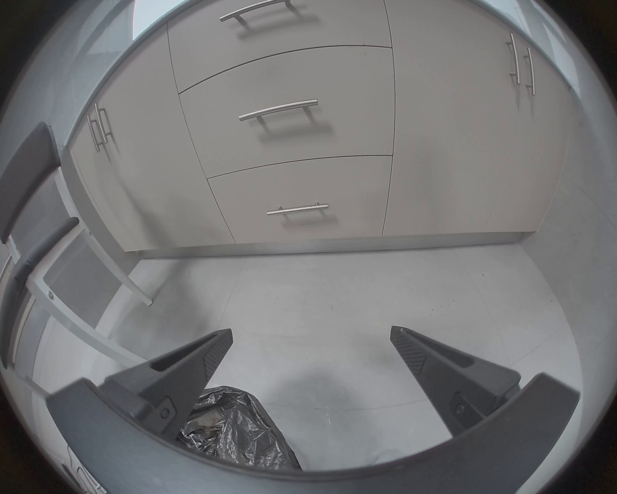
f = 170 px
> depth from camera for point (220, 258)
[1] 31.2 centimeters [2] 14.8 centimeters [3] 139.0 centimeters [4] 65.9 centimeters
4
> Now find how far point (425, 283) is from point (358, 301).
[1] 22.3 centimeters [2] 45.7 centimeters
1
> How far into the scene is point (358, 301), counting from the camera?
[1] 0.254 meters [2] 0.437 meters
2
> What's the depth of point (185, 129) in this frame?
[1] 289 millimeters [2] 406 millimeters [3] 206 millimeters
1
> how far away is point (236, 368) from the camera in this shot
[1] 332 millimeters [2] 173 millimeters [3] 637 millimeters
1
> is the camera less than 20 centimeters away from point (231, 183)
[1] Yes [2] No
2
